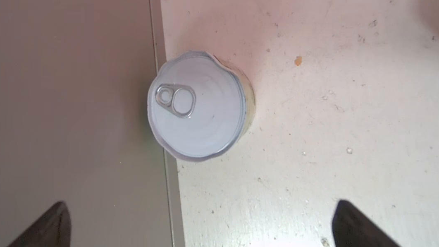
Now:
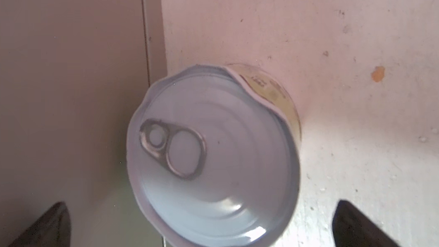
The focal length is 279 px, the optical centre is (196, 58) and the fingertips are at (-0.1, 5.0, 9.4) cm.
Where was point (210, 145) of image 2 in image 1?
[197, 95]
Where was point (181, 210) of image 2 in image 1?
[180, 135]
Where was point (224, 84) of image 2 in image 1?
[205, 61]
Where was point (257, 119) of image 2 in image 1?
[223, 79]
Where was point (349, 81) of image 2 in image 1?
[282, 66]
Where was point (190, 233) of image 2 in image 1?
[185, 150]
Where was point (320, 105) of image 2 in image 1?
[266, 82]
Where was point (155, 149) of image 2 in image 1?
[165, 101]
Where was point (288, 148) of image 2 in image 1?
[240, 93]
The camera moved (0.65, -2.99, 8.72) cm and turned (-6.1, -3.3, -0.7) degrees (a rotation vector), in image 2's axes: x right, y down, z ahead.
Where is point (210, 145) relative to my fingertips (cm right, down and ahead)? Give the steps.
In image 1: (197, 95)
Lens distortion: small
Without the rotation = (197, 95) rotated by (6.1, 3.3, 0.7) degrees = (213, 65)
Disparity in y = 65 - 145 = -80 px
Pixels from centre = 65 - 58 = 7 px
Depth = (focal length × move down - pixels from centre × move ahead) / disparity = (279 × (-2.99) - 7 × 8.72) / (-80) = (-834.21 - 61.04) / (-80) = -895.25 / (-80) = 11.2 cm
Right of the camera ≈ 0.5 cm
Down from the camera ≈ 3.3 cm
From the fingertips = (right, down, depth) - fingertips = (0.5, 3.3, 11.2) - (-0.1, 5.0, 9.4) = (0.6, -1.7, 1.8) cm
Between the fingers? no
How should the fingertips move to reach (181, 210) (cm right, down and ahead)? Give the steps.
In image 1: (180, 135)
Lens distortion: small
Without the rotation = (180, 135) rotated by (6.1, 3.3, 0.7) degrees = (196, 104)
Disparity in y = 104 - 210 = -106 px
Pixels from centre = 104 - 58 = 46 px
Depth = (focal length × move down - pixels from centre × move ahead) / disparity = (279 × (-2.99) - 46 × 8.72) / (-106) = (-834.21 - 401.12) / (-106) = -1235.33 / (-106) = 11.7 cm
Right of the camera ≈ -0.6 cm
Down from the camera ≈ 6.0 cm
From the fingertips = (right, down, depth) - fingertips = (-0.6, 6.0, 11.7) - (-0.1, 5.0, 9.4) = (-0.5, 1.0, 2.3) cm
Between the fingers? no
